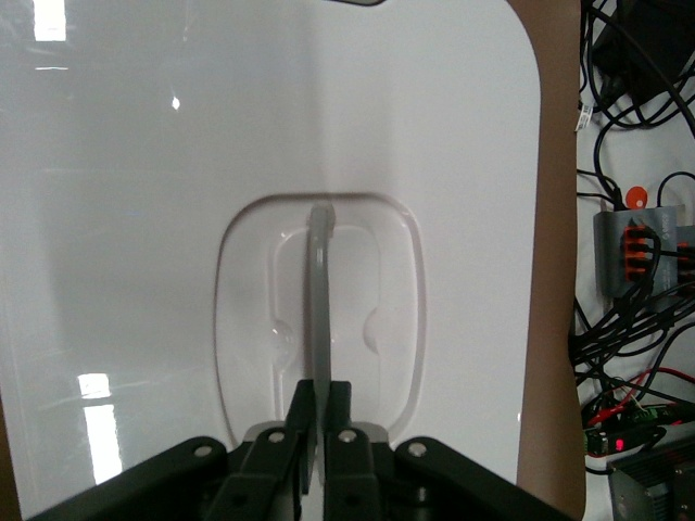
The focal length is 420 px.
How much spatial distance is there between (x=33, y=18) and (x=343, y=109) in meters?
0.111

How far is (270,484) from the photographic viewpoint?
0.091 meters

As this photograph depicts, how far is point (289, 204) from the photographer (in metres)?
0.181

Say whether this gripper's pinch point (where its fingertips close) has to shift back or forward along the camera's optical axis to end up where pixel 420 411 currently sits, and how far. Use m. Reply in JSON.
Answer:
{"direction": "forward", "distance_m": 0.045}

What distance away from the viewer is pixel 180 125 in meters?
0.162

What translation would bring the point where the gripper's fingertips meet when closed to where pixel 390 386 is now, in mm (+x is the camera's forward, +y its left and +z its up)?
(40, -30, 3)

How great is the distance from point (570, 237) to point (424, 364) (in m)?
0.314

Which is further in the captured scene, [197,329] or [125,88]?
[197,329]

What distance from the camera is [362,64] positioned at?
0.577 ft

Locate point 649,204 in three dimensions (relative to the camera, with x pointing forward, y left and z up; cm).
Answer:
(45.9, -32.9, 6.6)

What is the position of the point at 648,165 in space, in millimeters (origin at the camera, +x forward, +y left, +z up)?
(456, -326, 109)

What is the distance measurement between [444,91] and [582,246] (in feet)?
1.126

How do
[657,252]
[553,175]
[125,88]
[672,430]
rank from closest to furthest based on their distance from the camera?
1. [125,88]
2. [657,252]
3. [553,175]
4. [672,430]

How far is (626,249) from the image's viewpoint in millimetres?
428

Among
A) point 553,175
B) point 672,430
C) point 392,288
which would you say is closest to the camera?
point 392,288

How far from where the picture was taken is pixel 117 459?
172 mm

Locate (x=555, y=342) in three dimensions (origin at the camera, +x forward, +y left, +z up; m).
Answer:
(0.450, -0.220, -0.083)

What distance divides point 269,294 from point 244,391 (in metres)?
0.044

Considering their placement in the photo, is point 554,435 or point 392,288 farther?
point 554,435

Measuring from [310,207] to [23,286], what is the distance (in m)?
0.113

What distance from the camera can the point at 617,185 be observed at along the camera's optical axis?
451mm

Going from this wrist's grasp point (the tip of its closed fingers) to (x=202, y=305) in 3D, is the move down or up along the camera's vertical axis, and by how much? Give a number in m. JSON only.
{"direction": "up", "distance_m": 0.045}

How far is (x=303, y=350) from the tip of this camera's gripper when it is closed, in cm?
3.4

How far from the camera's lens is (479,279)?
0.206 metres

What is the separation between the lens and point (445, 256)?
20.3cm

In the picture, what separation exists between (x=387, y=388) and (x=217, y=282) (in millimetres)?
94

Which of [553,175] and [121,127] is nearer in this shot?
[121,127]
